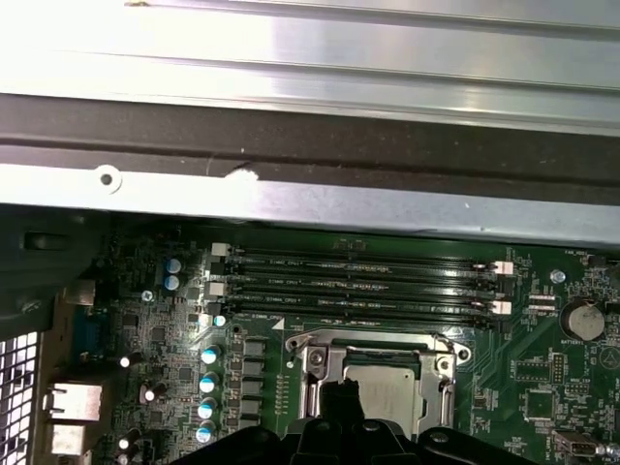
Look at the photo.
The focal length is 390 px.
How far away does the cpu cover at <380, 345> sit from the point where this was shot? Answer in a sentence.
The estimated depth of the cpu cover at <380, 345> from the camera is 21.0 centimeters.
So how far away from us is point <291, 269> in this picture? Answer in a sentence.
Measured from the camera, point <291, 269> is 21.1 centimeters away.
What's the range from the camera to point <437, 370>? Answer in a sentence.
From the lens, point <437, 370> is about 20.6 centimeters away.
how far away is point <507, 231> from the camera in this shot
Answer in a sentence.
The depth of point <507, 231> is 6.7 centimeters.
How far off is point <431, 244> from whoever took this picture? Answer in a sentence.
The camera sees point <431, 244> at a depth of 21.3 centimeters.
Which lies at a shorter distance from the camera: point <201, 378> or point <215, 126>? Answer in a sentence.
Between point <201, 378> and point <215, 126>, the lens is nearest to point <215, 126>.
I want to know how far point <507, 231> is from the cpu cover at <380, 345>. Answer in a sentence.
The 3D distance between point <507, 231> and the cpu cover at <380, 345> comes to 15.6 centimeters.
